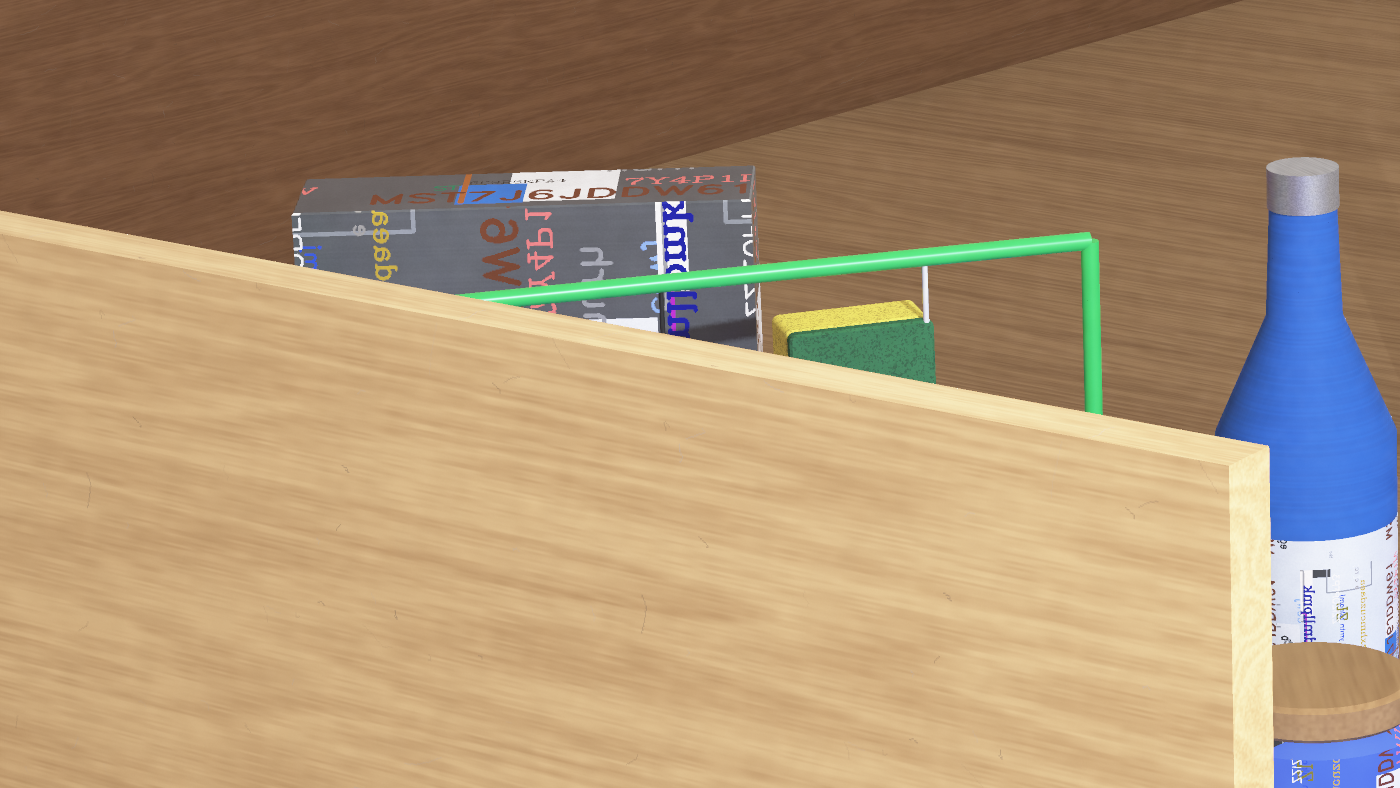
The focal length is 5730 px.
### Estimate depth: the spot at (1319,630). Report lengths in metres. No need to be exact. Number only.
2.4

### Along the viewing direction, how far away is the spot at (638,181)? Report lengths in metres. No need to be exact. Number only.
2.5

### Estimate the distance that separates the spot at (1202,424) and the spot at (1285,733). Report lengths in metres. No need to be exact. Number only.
3.2

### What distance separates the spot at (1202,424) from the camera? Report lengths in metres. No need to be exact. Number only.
5.5

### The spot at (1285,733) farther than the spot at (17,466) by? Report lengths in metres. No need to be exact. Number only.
0.4

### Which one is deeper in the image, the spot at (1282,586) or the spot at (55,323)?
spot at (1282,586)

